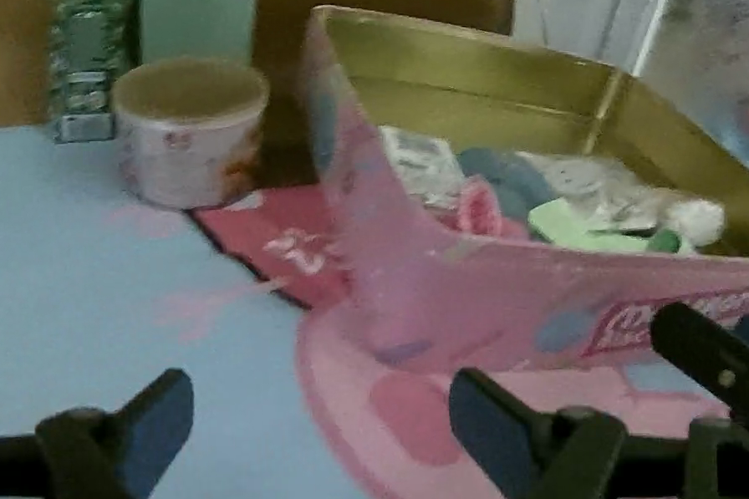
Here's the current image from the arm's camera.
Carrying the pink tin @ [491, 281] to the cup means a horizontal move to the left in the frame.
Considering only the image's vertical axis, the way the cup lies from the pink tin @ [491, 281] is up.
